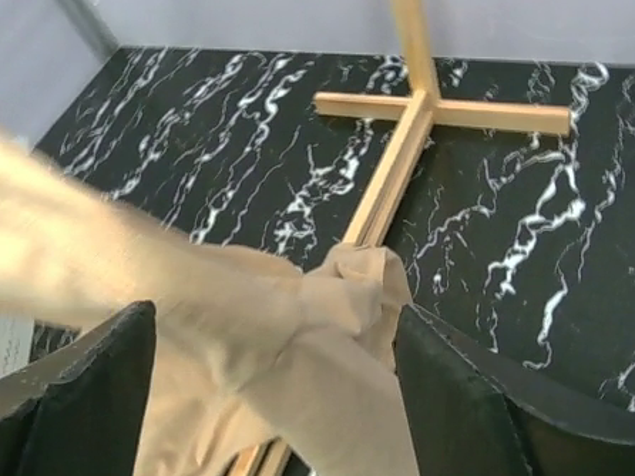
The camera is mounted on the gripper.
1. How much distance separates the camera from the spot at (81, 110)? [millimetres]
approx. 845 mm
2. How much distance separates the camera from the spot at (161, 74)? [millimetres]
approx. 831 mm
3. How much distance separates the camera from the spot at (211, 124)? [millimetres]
approx. 718 mm
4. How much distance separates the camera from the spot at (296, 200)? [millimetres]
approx. 595 mm
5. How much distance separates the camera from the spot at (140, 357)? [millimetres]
approx. 129 mm
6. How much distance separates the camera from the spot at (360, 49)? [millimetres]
approx. 702 mm
